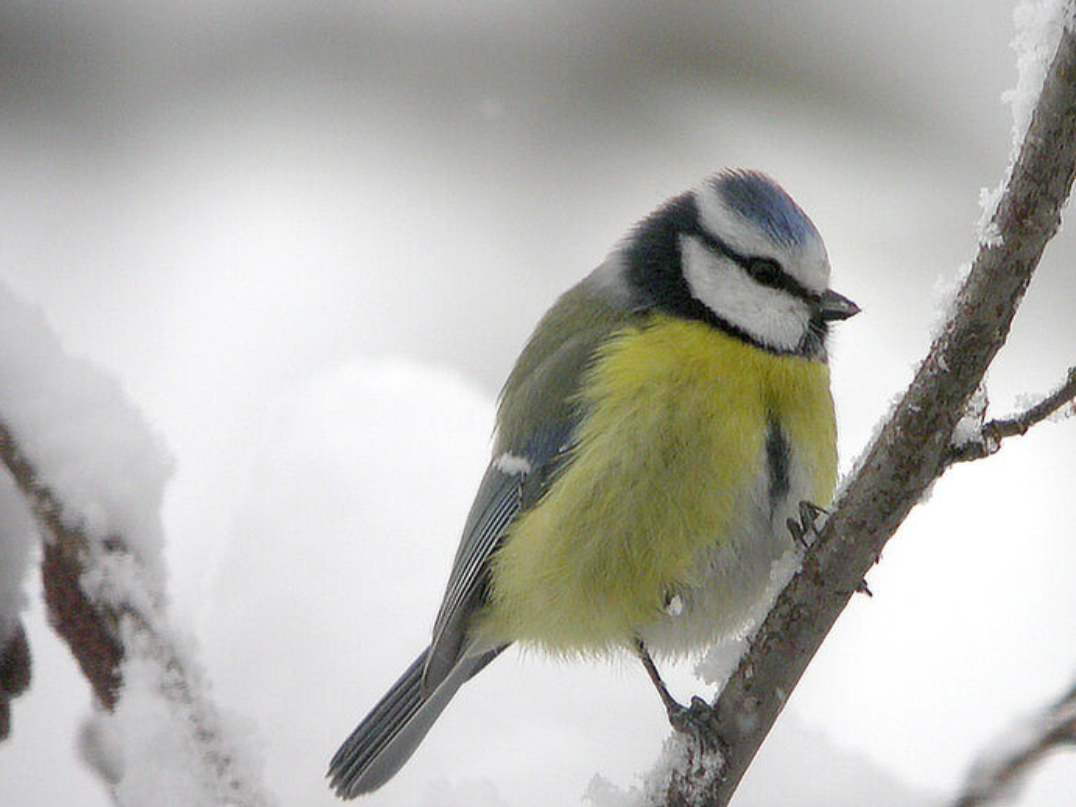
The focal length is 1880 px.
* **the bird width:** 4.7 cm.
* **the bird actual length:** 10.5 cm.
* **the bird depth (from camera):** 26.1 cm.
